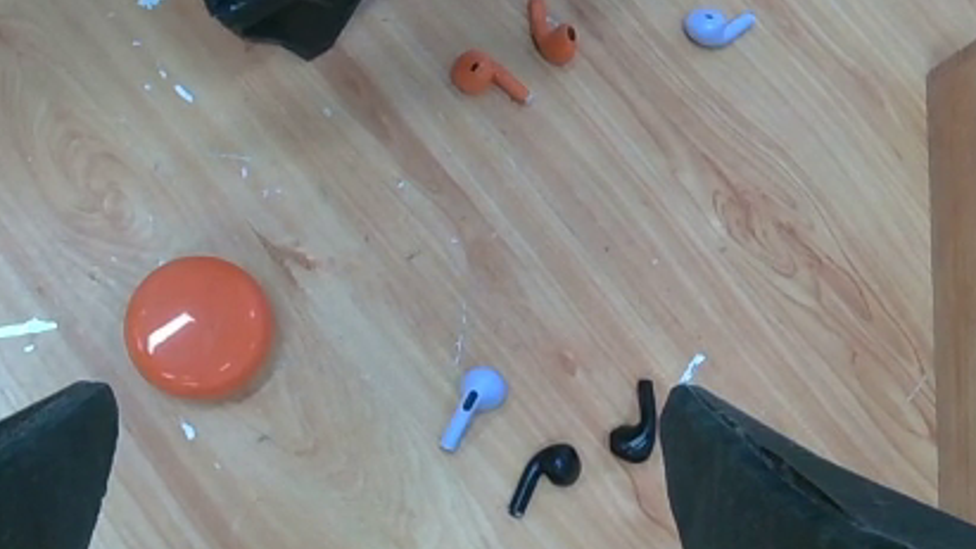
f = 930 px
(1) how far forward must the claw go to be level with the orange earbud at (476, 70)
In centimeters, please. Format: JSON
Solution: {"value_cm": 21.8}
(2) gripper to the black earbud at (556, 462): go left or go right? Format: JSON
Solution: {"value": "right"}
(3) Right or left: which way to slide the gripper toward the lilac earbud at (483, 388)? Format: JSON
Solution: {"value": "right"}
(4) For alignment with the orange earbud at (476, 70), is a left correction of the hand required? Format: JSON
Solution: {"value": false}
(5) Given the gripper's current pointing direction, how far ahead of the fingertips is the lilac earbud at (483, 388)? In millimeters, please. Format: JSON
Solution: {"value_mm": 106}
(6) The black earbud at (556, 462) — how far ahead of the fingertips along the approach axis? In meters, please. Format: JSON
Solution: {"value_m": 0.087}
